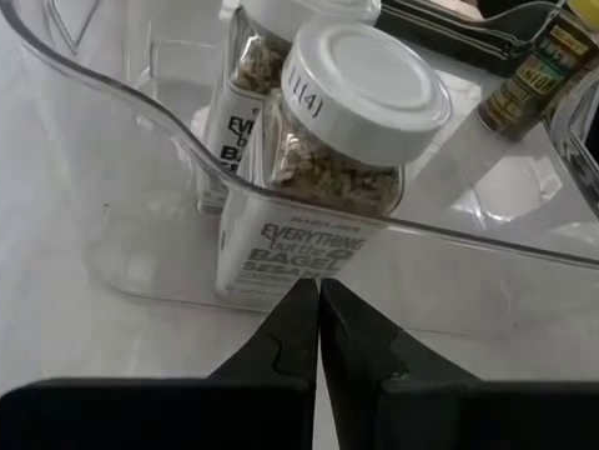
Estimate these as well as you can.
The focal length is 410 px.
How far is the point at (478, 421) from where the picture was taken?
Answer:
37mm
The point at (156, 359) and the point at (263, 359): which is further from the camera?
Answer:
the point at (156, 359)
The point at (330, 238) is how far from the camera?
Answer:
124mm
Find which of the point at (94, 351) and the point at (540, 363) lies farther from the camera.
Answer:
the point at (540, 363)
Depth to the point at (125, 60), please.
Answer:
238mm
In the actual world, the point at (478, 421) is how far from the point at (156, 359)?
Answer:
129mm
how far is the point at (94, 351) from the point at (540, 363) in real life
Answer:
211mm
